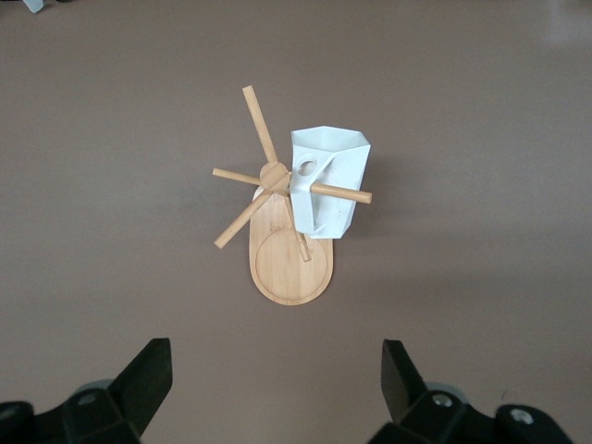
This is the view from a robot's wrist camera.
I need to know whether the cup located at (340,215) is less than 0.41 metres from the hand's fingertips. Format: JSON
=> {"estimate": true}
